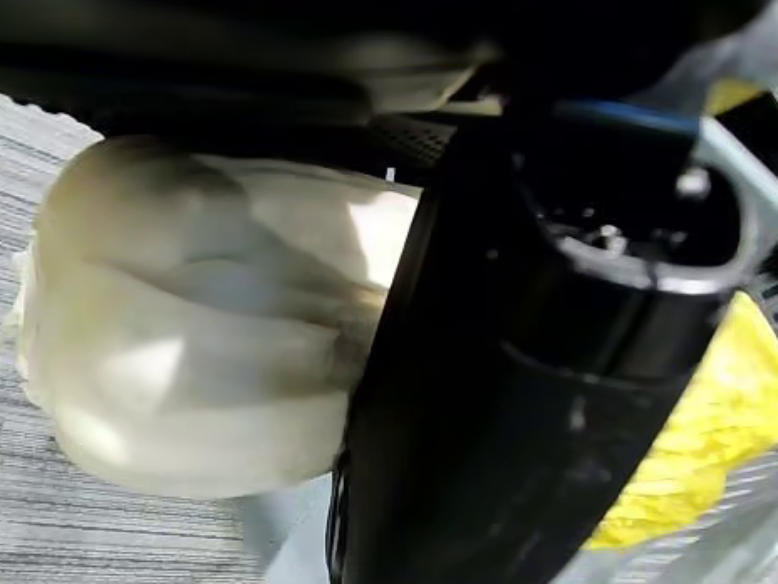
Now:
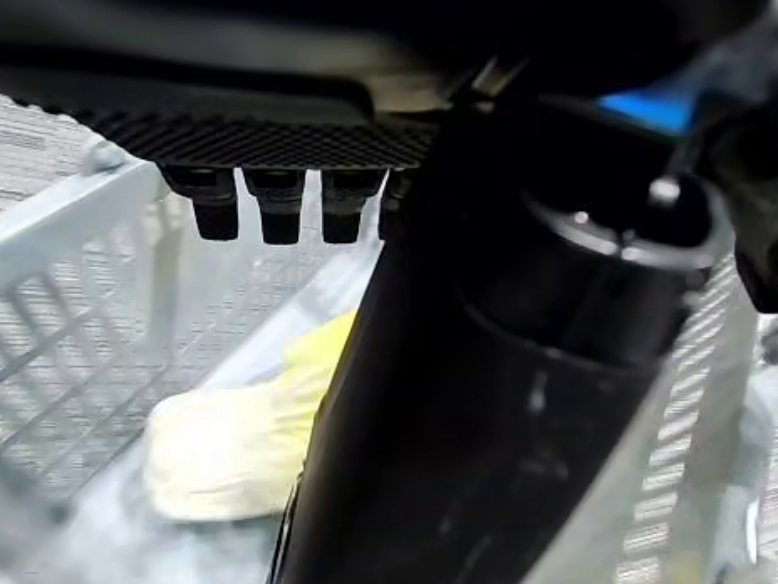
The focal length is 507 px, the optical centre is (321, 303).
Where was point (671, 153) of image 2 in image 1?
on the gripper
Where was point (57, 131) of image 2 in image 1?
hidden
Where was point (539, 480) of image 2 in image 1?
on the gripper
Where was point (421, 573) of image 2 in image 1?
on the gripper
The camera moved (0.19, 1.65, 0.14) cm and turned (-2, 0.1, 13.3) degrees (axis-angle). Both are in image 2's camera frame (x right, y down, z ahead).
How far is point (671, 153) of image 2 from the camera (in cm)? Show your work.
Same point in image 1: it moves with the camera, so can't triangulate
Estimated depth ≈ 4.7 cm
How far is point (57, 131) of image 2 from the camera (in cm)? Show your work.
Same point in image 1: hidden, so can't triangulate
Estimated depth ≈ 88.7 cm
